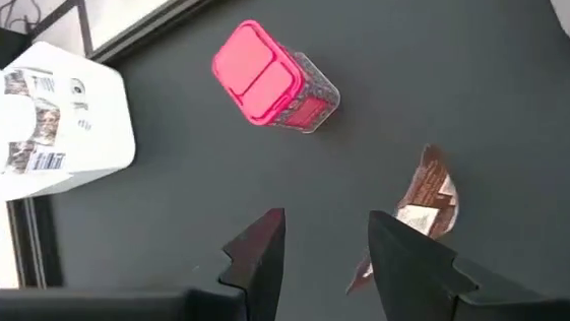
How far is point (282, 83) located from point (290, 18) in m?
0.123

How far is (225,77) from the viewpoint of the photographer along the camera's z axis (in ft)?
0.768

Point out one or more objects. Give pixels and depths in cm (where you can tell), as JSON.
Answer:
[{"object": "pink-lidded paprika tin", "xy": [272, 77], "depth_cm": 21.5}, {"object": "sachet", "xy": [430, 200]}]

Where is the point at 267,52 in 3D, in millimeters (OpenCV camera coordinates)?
(-11, -71, 216)

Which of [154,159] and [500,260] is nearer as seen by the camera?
[500,260]

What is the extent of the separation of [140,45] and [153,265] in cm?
25.8

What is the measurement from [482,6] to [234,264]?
0.258 meters

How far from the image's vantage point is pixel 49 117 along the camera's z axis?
0.328m

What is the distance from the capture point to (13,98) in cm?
33.0

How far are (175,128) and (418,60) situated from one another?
10.20 inches

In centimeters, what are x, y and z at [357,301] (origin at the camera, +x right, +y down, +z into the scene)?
(6.1, 11.9, 27.3)

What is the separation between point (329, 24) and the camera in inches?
11.23

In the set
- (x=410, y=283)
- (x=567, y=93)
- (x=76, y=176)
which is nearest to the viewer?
(x=410, y=283)

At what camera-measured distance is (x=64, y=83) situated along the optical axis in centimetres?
34.4

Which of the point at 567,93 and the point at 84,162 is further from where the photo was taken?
the point at 84,162

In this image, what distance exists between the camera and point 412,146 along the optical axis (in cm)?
25.3

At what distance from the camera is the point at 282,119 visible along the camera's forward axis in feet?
0.769

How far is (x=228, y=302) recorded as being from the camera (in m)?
0.052
